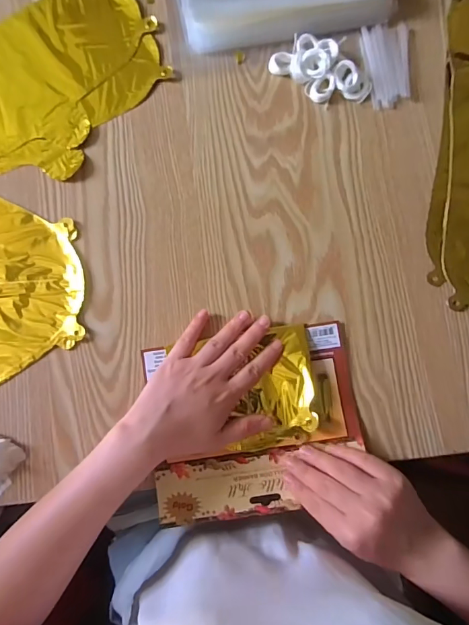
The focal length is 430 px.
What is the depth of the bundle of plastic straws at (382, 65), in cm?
43.2
